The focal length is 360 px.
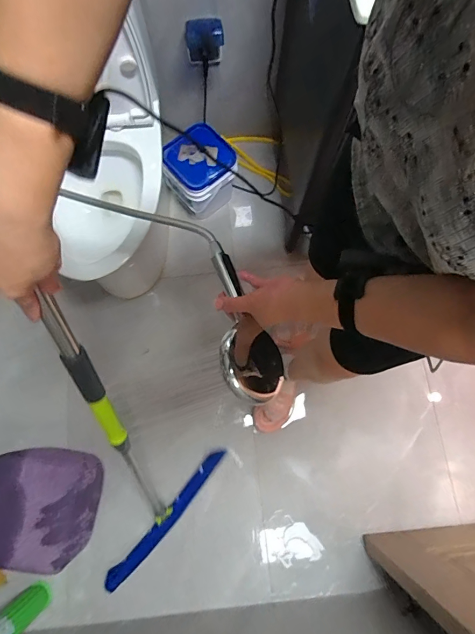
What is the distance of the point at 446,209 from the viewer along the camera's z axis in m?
0.24

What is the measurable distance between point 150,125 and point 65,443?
3.574 ft

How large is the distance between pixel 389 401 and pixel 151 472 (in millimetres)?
839

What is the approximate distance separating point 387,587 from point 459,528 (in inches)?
11.02

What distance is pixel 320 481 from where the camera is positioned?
48.03 inches

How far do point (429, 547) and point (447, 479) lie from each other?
11.09 inches

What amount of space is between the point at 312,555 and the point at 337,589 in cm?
11.0

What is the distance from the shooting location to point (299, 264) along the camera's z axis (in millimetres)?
1342

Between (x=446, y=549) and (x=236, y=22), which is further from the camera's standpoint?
(x=236, y=22)

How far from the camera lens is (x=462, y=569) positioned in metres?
0.86

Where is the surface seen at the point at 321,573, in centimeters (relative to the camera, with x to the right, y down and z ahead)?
(25.9, 79.5, 111.9)

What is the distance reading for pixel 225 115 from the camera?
1409 millimetres

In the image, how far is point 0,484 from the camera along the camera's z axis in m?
0.94

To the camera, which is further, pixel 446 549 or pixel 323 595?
pixel 323 595

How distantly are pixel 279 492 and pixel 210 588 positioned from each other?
0.34m

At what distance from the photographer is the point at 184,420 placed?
4.056 feet

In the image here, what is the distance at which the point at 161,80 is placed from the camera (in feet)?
4.09

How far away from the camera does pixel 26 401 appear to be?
1.30 meters

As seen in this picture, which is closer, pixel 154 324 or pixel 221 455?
pixel 221 455

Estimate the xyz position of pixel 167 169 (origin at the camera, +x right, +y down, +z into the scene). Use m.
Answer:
(-0.245, -0.513, 1.280)

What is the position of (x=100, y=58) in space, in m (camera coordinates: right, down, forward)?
(-0.096, -0.181, 0.258)
